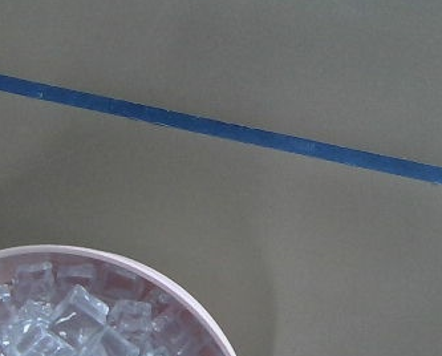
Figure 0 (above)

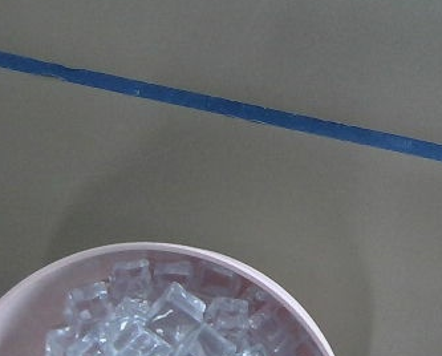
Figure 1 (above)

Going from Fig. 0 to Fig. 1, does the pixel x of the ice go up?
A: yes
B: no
A
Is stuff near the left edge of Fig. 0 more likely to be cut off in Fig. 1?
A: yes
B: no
B
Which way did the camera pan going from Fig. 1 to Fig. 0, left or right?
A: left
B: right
B
